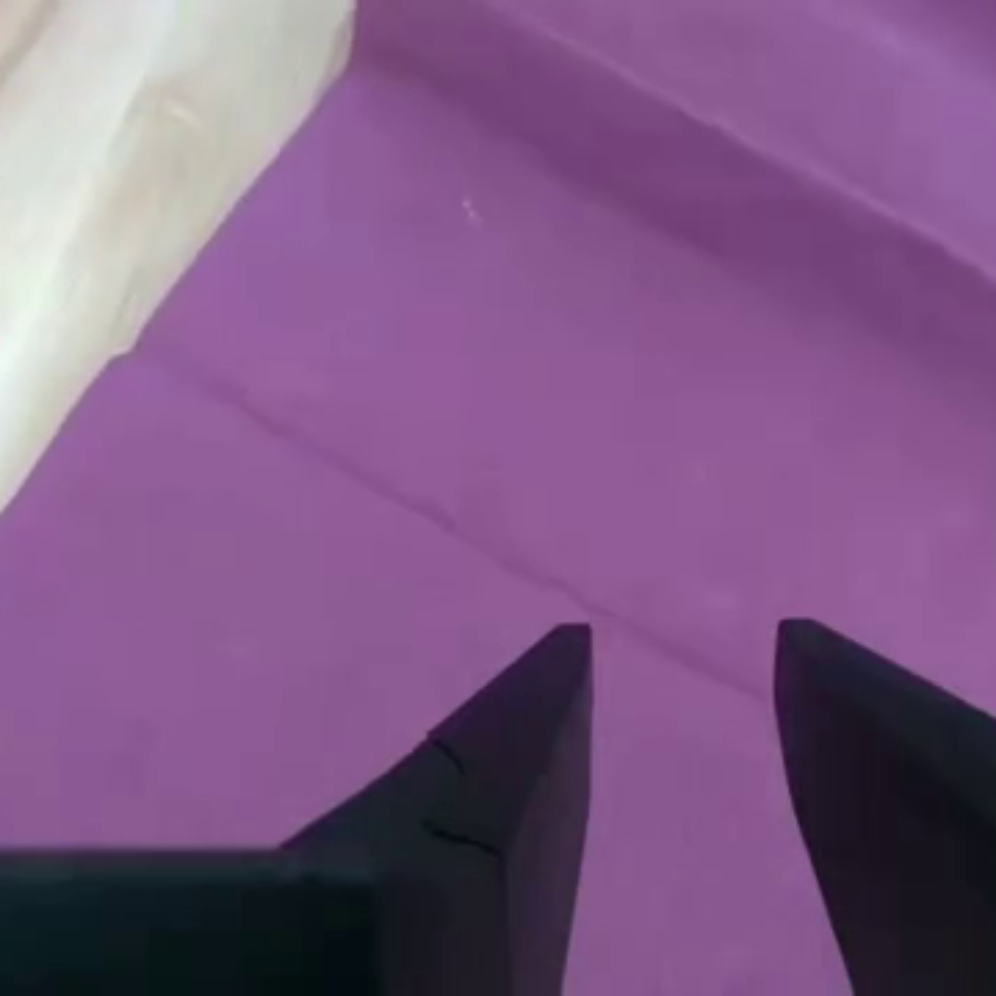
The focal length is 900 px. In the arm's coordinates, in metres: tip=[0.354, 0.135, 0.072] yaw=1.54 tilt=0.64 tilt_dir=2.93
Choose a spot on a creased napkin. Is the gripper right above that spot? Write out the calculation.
Creased napkin: at (756, 361)
Spot straight below the gripper: (595, 694)
Gap right in the picture ≈ 0.038 m
Gap up in the picture ≈ 0.076 m
Picture right, in the arm's axes = (cos(yaw), sin(yaw)) = (cos(1.54), sin(1.54)) = (0.031, 1.000)
Picture up, in the arm's axes = (-sin(yaw), cos(yaw)) = (-1.000, 0.031)
Move = gap right · picture right + gap up · picture up = 0.038 · (0.031, 1.000) + 0.076 · (-1.000, 0.031) = (-0.075, 0.040) m
Goal = tip + move = (0.354, 0.135) + (-0.075, 0.040) = (0.279, 0.175) m
Length of the move = √((-0.075)² + 0.040²) = 0.085 m
Lined up (within 0.02 m)? 0.085 ≥ 0.02, so no
